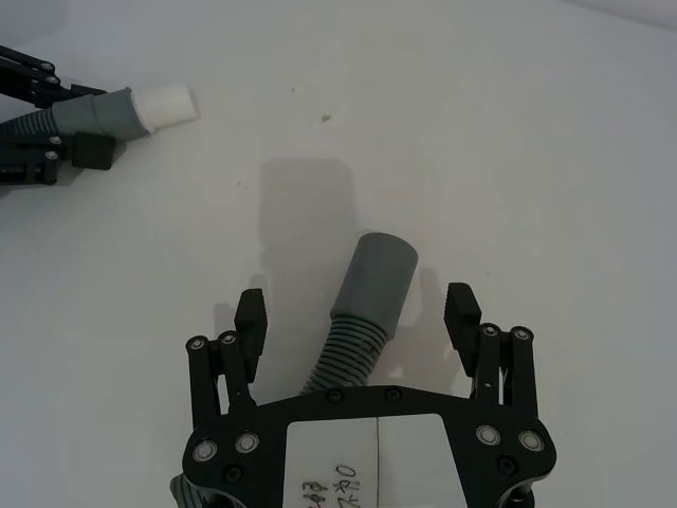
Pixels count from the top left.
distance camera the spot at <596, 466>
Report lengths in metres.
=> Maybe 0.18 m.
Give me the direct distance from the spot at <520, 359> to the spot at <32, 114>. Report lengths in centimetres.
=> Approximately 26 cm.
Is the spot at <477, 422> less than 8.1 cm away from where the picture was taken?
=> No
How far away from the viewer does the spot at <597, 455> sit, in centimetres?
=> The depth is 18 cm.
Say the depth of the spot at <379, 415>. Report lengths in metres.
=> I'd say 0.11 m.
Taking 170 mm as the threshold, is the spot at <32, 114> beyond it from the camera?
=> Yes
